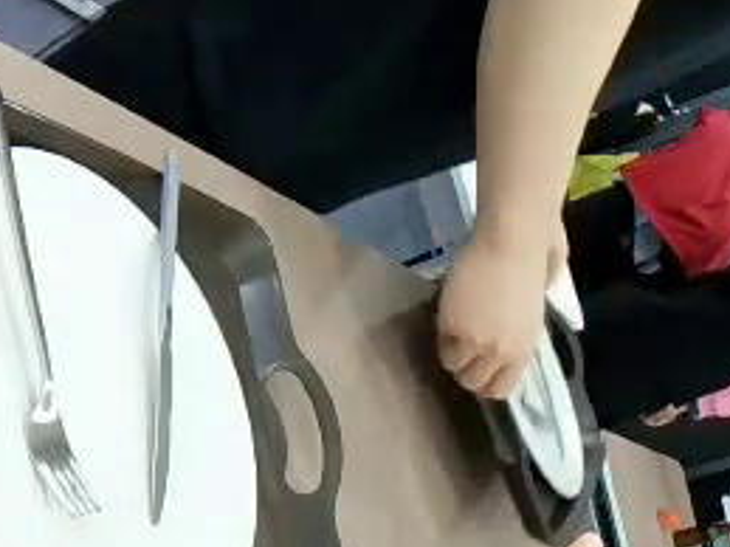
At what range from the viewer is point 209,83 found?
0.766 metres

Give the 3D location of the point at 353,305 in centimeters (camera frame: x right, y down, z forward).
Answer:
(-0.9, 2.7, 85.1)

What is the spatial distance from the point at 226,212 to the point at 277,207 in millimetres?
136

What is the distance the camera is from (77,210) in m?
0.516

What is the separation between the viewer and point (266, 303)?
0.673m

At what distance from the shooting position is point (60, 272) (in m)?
0.496

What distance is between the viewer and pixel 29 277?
0.457 metres

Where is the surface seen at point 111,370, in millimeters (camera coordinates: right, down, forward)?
(-128, 47, 505)

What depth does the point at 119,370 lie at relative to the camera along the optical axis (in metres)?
0.511

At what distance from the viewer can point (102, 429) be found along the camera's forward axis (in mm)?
482

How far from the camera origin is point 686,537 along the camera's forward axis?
2.751 metres

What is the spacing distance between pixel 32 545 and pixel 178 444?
13.5cm

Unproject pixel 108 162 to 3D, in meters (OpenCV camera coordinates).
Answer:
(-0.144, -0.065, 0.566)

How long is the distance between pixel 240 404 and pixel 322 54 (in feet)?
0.974

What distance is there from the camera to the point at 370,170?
2.719ft

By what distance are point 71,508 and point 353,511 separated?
312mm
